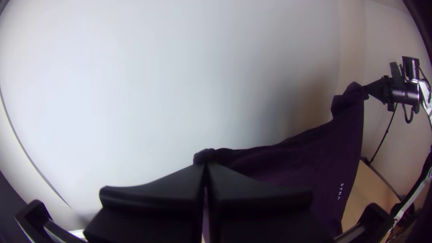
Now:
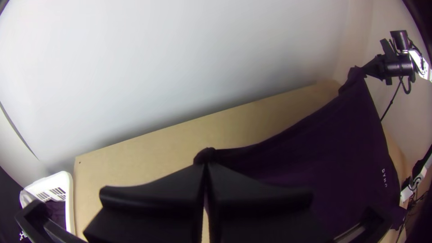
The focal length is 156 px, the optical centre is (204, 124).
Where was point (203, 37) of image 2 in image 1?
[207, 139]
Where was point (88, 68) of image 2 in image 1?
[124, 163]
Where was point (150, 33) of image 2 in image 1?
[168, 142]
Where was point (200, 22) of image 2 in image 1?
[203, 129]
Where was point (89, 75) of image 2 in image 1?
[125, 167]
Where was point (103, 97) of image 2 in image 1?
[136, 180]
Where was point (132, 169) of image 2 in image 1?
hidden
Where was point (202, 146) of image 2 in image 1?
hidden
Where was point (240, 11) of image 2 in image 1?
[234, 113]
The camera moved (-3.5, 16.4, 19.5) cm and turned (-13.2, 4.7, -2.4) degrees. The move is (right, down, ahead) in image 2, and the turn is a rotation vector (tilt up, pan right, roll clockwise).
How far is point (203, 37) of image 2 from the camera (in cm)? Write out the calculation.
Same point in image 1: (207, 139)
Lens distortion: too large to triangulate
Estimated depth ≈ 38.4 cm
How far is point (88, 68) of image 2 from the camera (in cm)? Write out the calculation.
Same point in image 1: (124, 163)
Lens distortion: too large to triangulate
Estimated depth ≈ 31.2 cm
